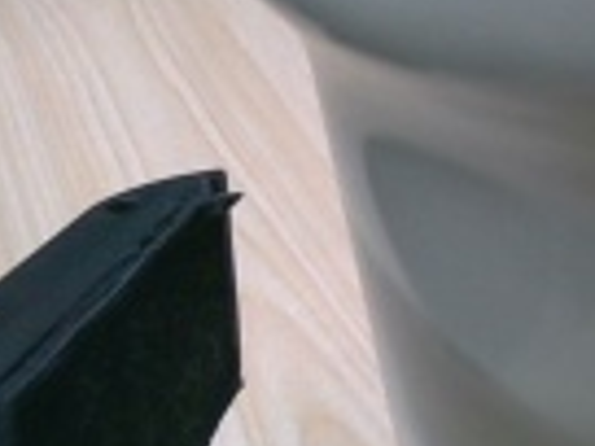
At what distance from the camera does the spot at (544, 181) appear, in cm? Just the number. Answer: 7.2
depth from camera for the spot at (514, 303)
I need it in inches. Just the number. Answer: 3.4
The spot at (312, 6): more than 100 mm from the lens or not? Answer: No
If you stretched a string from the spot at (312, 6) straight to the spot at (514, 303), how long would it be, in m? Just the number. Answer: 0.035
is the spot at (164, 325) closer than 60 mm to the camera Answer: No
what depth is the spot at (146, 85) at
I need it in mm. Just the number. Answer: 330
